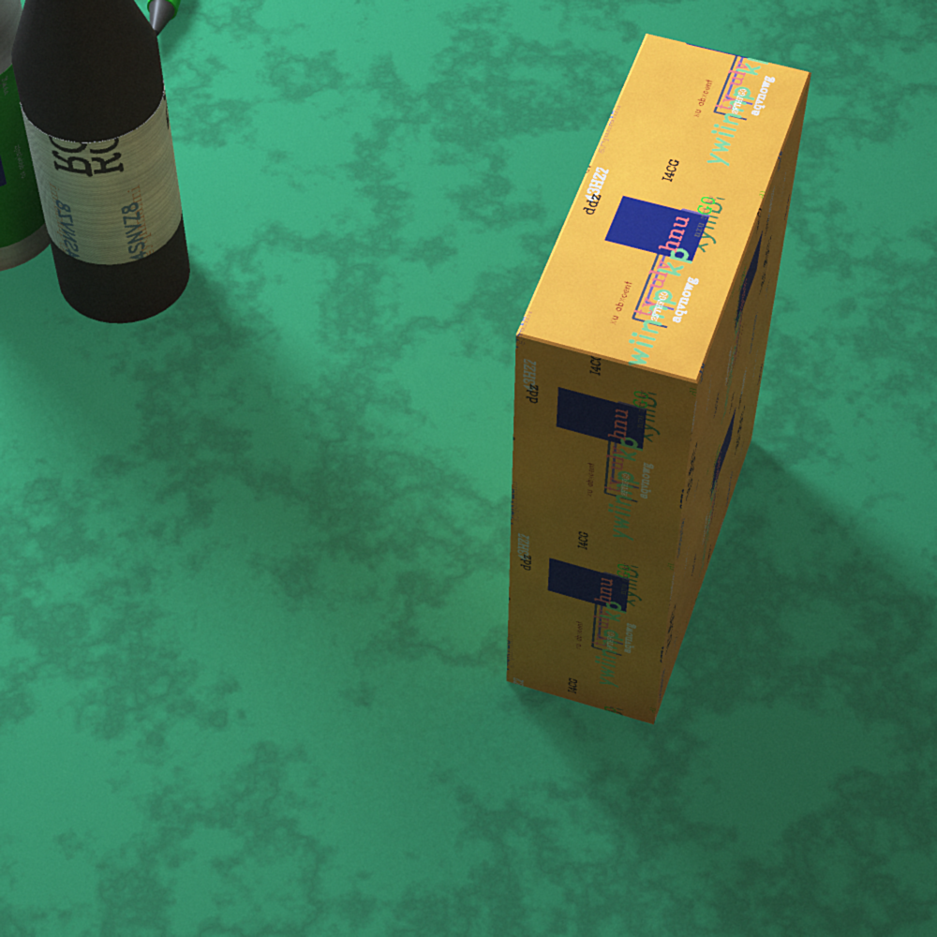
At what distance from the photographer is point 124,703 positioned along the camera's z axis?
93.1 centimetres

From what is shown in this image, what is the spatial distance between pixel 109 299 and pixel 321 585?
173 mm

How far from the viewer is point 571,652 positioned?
0.904 meters

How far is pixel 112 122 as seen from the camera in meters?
0.951

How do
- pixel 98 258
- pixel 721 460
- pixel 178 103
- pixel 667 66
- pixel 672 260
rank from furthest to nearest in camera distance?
pixel 178 103, pixel 98 258, pixel 721 460, pixel 667 66, pixel 672 260

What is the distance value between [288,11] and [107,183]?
0.231 m

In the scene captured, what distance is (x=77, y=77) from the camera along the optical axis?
36.69 inches

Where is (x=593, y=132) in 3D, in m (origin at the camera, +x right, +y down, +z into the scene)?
(0.060, -0.161, 1.121)

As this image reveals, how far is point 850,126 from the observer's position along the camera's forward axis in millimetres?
1123

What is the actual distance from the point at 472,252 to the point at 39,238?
0.198 m

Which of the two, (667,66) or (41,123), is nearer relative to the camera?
(667,66)

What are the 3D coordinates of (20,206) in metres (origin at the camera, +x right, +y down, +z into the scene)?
(-0.200, -0.117, 1.043)

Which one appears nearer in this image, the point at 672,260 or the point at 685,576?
the point at 672,260

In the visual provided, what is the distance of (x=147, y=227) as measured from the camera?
1.007 metres

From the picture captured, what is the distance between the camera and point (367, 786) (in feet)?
2.983

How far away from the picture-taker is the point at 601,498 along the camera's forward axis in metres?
0.818

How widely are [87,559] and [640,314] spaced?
0.310 meters
